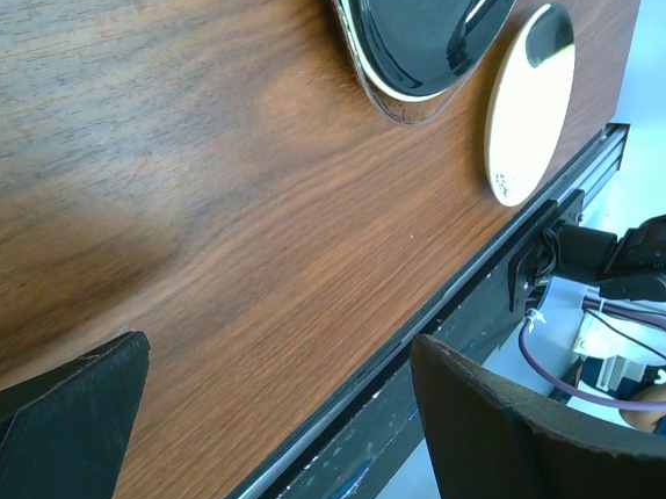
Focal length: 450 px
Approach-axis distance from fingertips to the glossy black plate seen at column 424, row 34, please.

15.0 centimeters.

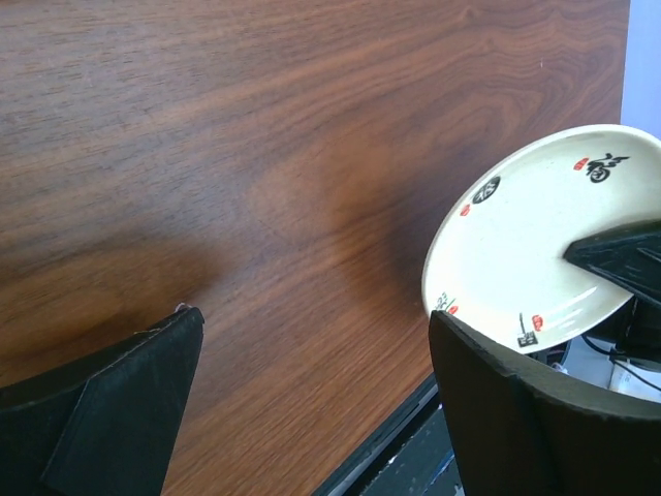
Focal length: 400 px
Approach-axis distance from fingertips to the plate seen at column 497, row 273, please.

7.2 centimeters.

